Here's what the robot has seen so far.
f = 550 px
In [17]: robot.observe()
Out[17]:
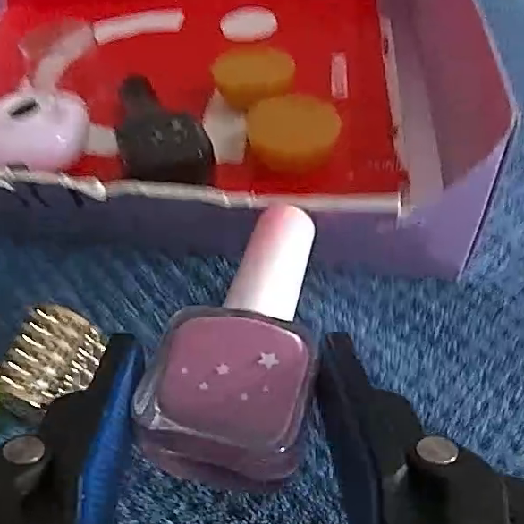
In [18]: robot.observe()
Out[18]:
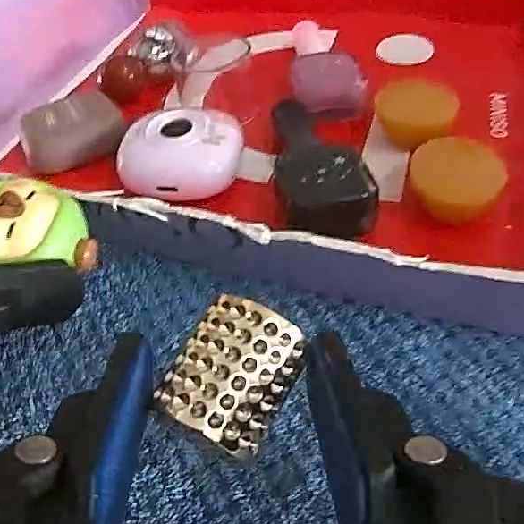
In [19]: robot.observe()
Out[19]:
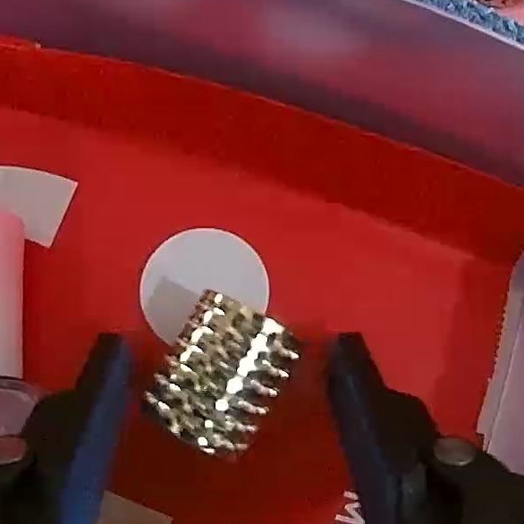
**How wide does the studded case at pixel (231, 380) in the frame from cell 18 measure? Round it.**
2 centimetres, roughly.

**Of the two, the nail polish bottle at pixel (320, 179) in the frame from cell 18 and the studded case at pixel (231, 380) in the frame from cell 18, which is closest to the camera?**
The studded case is closer to the camera.

